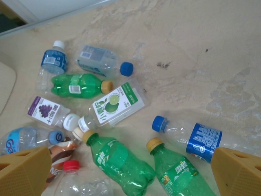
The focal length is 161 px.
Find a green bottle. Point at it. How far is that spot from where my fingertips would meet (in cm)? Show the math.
Where the fingertips would meet: pixel (130, 155), depth ~ 9.4 cm
Green bottle: pixel (118, 161), depth ~ 27.9 cm
Forward = object depth - fingertip depth = 27.9 - 9.4 = 18.5 cm
Right of the fingertips ~ -2.0 cm
Down from the fingertips ~ 7.8 cm
Total distance = sqrt(forward**2 + right**2 + down**2) = sqrt(18.5**2 + (-2.0)**2 + 7.8**2) = 20.2 cm
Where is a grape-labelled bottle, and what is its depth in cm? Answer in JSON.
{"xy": [46, 112], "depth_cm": 39.1}
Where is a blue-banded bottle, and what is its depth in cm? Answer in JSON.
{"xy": [200, 141], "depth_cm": 24.7}
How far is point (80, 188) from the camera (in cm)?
30.6
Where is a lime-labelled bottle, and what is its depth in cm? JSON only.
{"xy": [116, 103], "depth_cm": 33.4}
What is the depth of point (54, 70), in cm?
43.1
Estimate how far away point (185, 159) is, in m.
0.256
